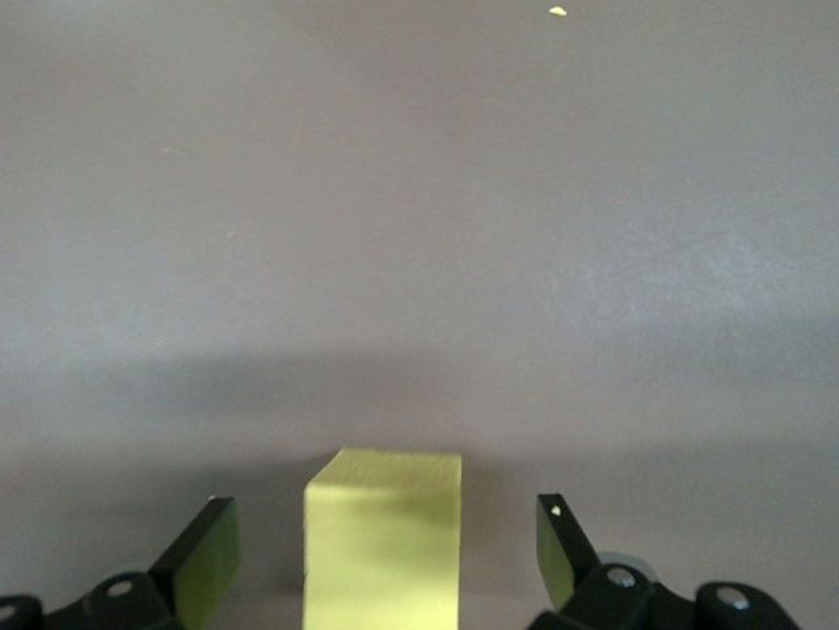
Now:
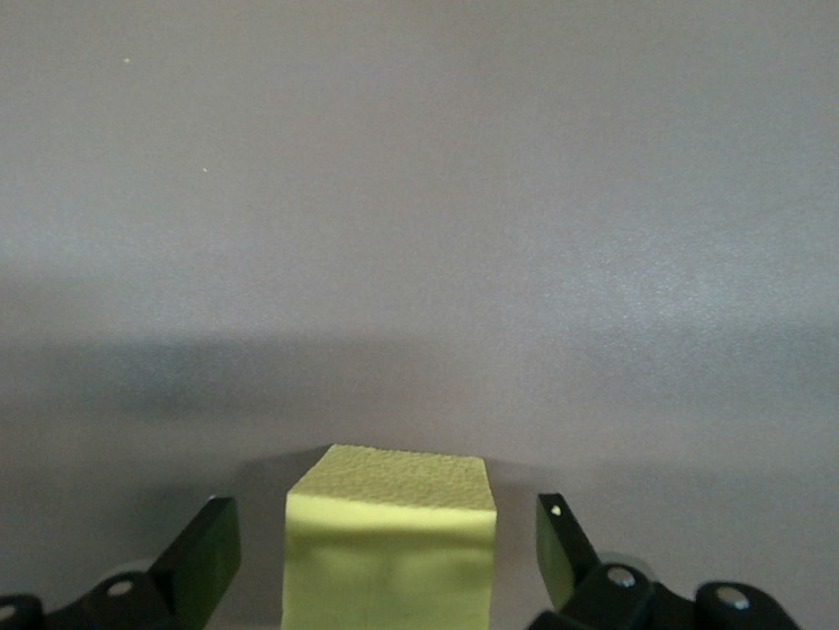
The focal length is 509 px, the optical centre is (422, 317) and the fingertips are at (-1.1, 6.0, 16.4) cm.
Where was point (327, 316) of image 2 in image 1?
[328, 335]
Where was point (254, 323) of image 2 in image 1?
[266, 343]
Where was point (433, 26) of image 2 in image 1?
[408, 110]
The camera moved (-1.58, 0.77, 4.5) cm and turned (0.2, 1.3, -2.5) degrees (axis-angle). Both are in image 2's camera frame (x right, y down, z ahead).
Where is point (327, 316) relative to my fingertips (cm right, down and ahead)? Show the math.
In image 1: (328, 335)
Lens distortion: small
With the camera's turn undone = (328, 335) rotated by (-0.2, -1.3, 2.5) degrees = (315, 332)
Disparity in y = 332 - 316 = 16 px
Pixels from centre = 332 - 317 = 15 px
Depth = (focal length * move down - pixels from centre * move ahead) / disparity = (509 * 0.77 - 15 * 4.5) / 16 = (391.93 - 67.5) / 16 = 324.43 / 16 = 20.3 cm
Right of the camera = (x - centre x) * depth / focal length = (327 - 422) * 20.3 / 509 = -3.8 cm
Down from the camera = (y - centre y) * depth / focal length = (316 - 317) * 20.3 / 509 = 0.0 cm
From the fingertips = (right, down, depth) - fingertips = (-3.8, 0.0, 20.3) - (-1.1, 6.0, 16.4) = (-2.7, -6.0, 3.9) cm
Would closing now pinch that exact spot? no
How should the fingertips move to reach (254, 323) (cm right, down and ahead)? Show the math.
In image 1: (266, 343)
Lens distortion: small
With the camera's turn undone = (266, 343) rotated by (-0.2, -1.3, 2.5) degrees = (252, 338)
Disparity in y = 338 - 323 = 15 px
Pixels from centre = 338 - 317 = 21 px
Depth = (focal length * move down - pixels from centre * move ahead) / disparity = (509 * 0.77 - 21 * 4.5) / 15 = (391.93 - 94.5) / 15 = 297.43 / 15 = 19.8 cm
Right of the camera = (x - centre x) * depth / focal length = (254 - 422) * 19.8 / 509 = -6.5 cm
Down from the camera = (y - centre y) * depth / focal length = (323 - 317) * 19.8 / 509 = 0.2 cm
From the fingertips = (right, down, depth) - fingertips = (-6.5, 0.2, 19.8) - (-1.1, 6.0, 16.4) = (-5.4, -5.8, 3.4) cm
Would closing now pinch that exact spot? no
